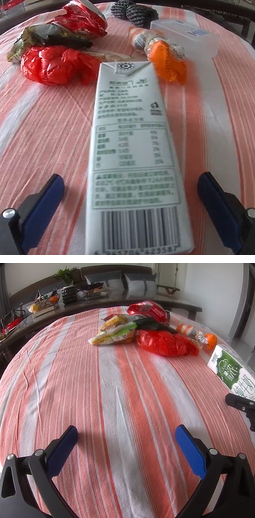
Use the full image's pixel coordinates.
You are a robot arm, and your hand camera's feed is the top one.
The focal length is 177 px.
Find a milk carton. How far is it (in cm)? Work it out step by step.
Position in the image: (135, 157)
Edges: (88, 162), (177, 159)
Size in pixels = √((177 − 88)² + (162 − 159)²) = 89 px
Actual size ≈ 3.6 cm
Depth = focal length × actual size / size in pixels = 177 × 3.6 / 89 = 7.2 cm
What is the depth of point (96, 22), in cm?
19.7
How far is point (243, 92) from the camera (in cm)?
16.7
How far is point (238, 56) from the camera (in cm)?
22.1
